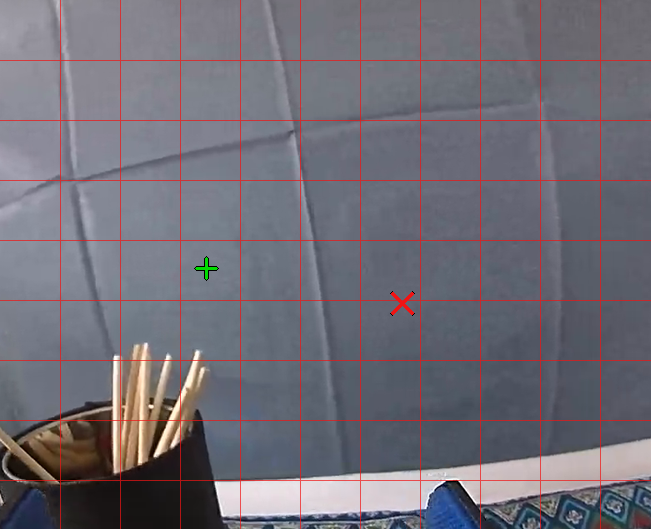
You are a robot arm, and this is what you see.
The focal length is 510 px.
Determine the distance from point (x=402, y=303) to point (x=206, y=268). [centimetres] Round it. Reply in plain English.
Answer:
In the real scene, point (x=402, y=303) and point (x=206, y=268) are separated by 17 cm, point to point.
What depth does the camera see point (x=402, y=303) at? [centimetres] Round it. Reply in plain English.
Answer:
Point (x=402, y=303) is at a depth of 42 cm.
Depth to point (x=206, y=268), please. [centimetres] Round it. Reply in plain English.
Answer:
The camera's distance to point (x=206, y=268) comes out to 43 cm.
